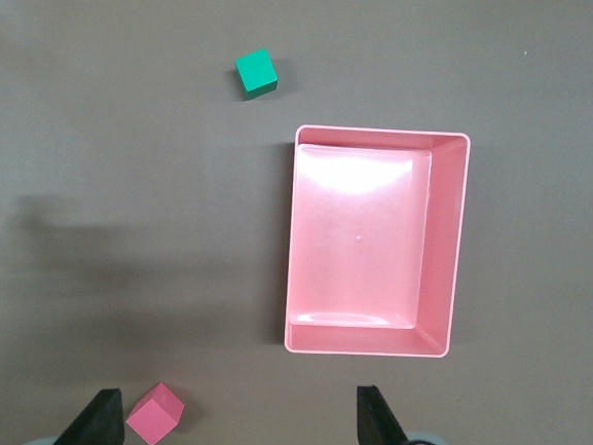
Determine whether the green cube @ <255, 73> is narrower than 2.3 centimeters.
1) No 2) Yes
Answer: 1)
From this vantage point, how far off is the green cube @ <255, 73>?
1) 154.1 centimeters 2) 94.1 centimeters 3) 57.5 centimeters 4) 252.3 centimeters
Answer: 3)
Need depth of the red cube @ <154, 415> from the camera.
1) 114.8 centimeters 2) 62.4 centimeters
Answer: 2)
